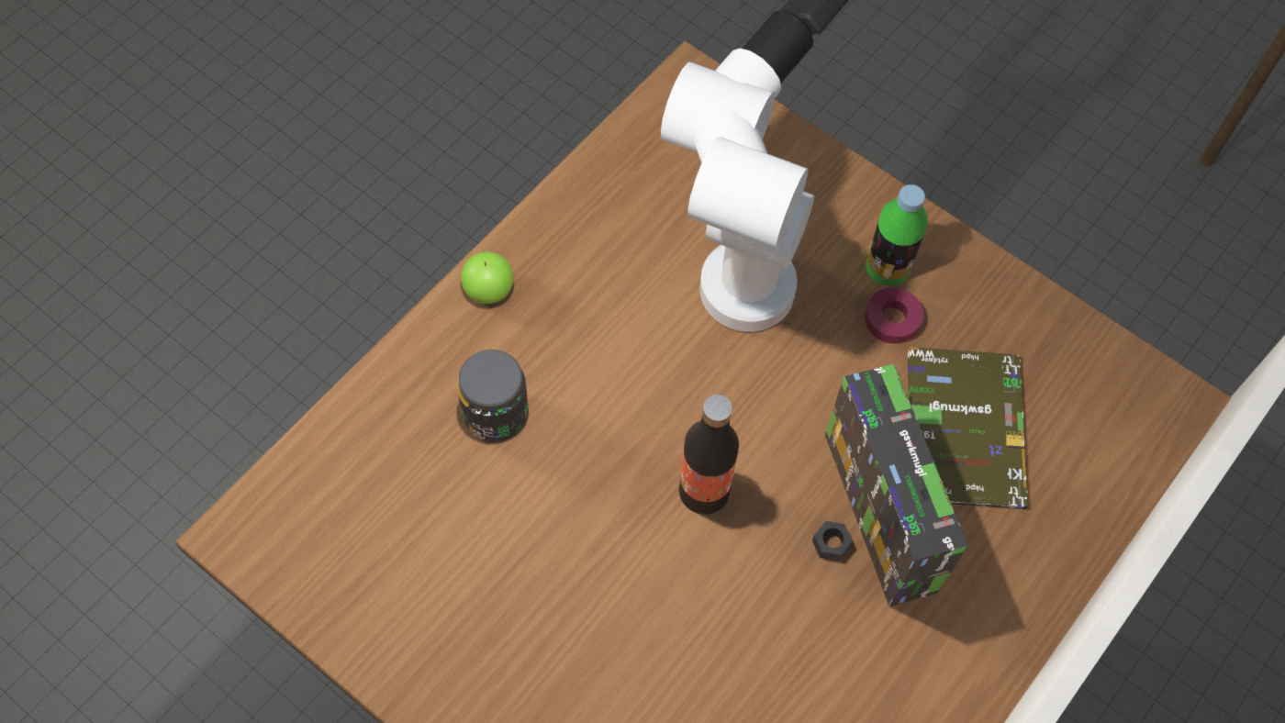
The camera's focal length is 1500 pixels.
Q: Using depth, how far is the box at (x=893, y=485) from the jar at (x=493, y=395)?
A: That's roughly 0.46 m.
Q: depth from camera for the nut at (x=836, y=531)
A: It's roughly 1.74 m from the lens.
Q: For pixel (x=1245, y=167) and the jar at (x=493, y=395), whose distance to the camera is larger?
A: Pixel (x=1245, y=167).
Q: The bottle at (x=898, y=237) is how far from the camera?
A: Estimated at 1.80 m.
